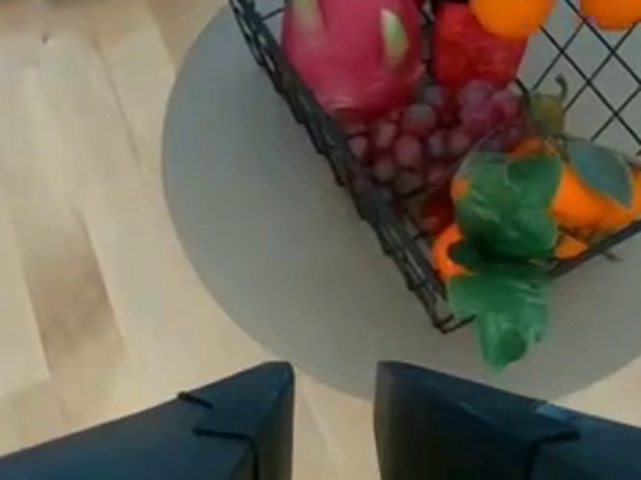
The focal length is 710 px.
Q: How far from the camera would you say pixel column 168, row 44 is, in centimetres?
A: about 54.0 centimetres
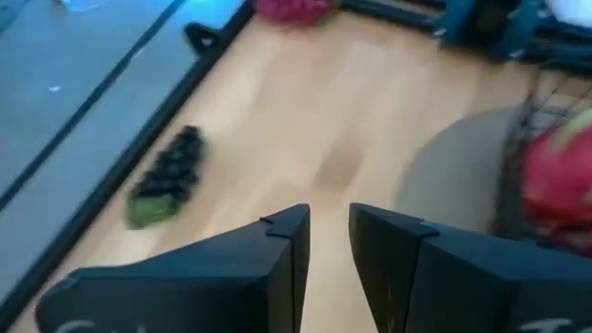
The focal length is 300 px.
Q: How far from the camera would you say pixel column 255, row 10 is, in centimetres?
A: about 55.7 centimetres
